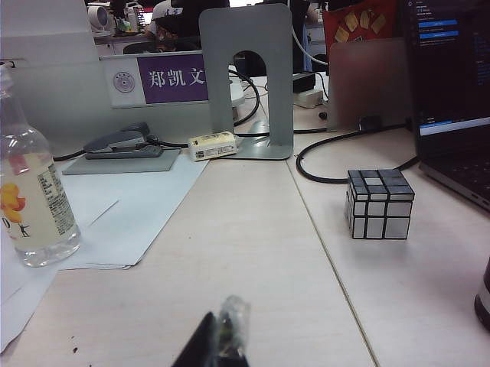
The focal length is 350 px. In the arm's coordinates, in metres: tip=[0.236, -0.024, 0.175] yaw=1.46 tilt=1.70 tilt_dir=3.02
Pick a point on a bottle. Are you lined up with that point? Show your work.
Bottle: pixel (31, 198)
Where the gripper would land, going straight down: below the image
Gap right in the image: about -0.213 m
Gap up in the image: about 0.228 m
Image right, in the arm's axes = (cos(yaw), sin(yaw)) = (cos(1.46), sin(1.46)) = (0.111, 0.994)
Image up, in the arm's axes = (-sin(yaw), cos(yaw)) = (-0.994, 0.111)
Move = gap right * image right + gap up * image up = -0.213 * (0.111, 0.994) + 0.228 * (-0.994, 0.111) = (-0.250, -0.186) m
Target = tip + move = (0.236, -0.024) + (-0.250, -0.186) = (-0.014, -0.210) m
Distance to move = sqrt((-0.250)^2 + (-0.186)^2) = 0.312 m
Lined up (within 0.02 m)? 0.312 >= 0.02, so no
